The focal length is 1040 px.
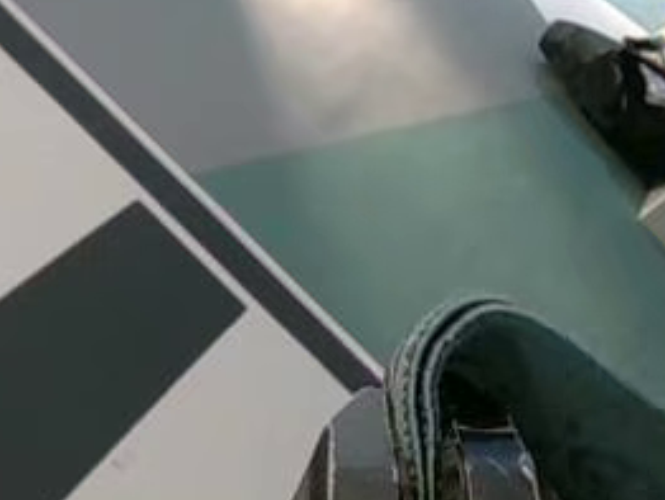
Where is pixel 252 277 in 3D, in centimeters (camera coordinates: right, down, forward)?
(-10.6, 3.6, 137.1)

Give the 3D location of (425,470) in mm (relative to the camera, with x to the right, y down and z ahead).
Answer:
(8, 18, 86)

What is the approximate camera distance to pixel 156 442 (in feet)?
3.679

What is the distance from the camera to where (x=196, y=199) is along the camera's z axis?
4.576 ft

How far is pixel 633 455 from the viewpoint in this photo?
0.105 m

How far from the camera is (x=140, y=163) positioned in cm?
136.8

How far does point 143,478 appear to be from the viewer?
108.5 cm

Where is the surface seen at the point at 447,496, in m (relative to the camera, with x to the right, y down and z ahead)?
(0.009, 0.020, 0.082)

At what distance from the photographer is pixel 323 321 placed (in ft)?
4.600

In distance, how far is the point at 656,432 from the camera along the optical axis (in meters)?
0.106

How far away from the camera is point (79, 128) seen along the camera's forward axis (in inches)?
52.43

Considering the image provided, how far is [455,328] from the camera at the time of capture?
105 mm
